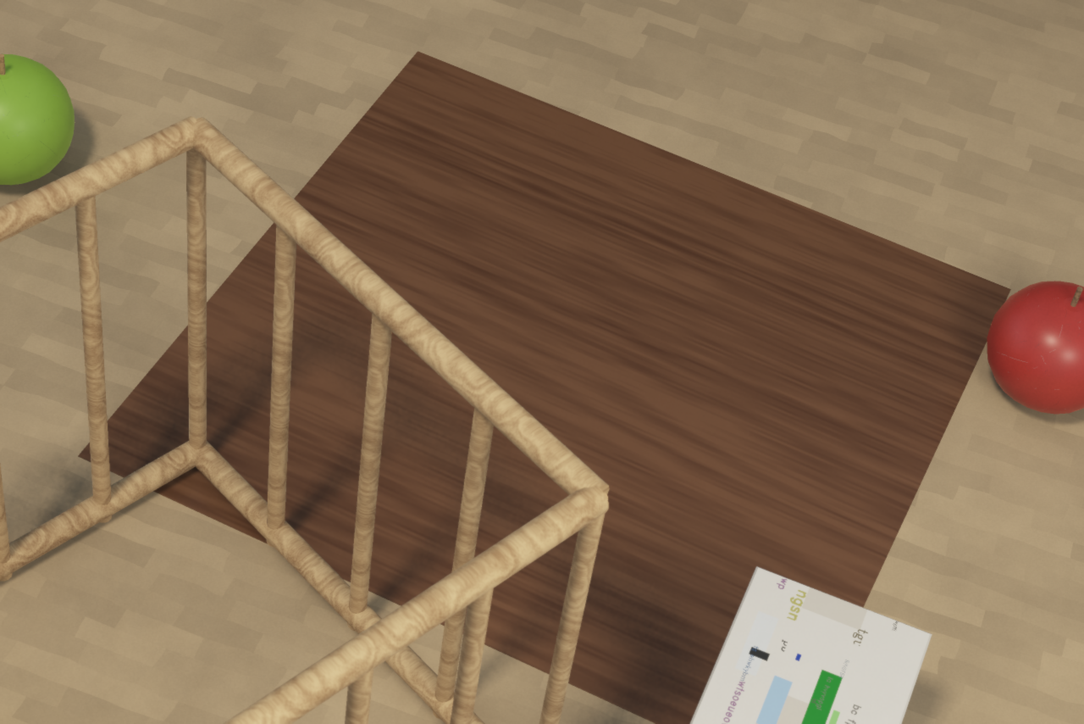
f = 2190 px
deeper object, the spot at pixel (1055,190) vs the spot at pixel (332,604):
spot at pixel (1055,190)
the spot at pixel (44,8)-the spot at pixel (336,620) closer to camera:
spot at pixel (336,620)
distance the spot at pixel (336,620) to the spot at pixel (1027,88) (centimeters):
49.5
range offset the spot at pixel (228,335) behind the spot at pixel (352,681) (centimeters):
33.1
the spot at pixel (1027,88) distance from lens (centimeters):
113.9
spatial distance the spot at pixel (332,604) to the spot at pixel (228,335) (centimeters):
15.6
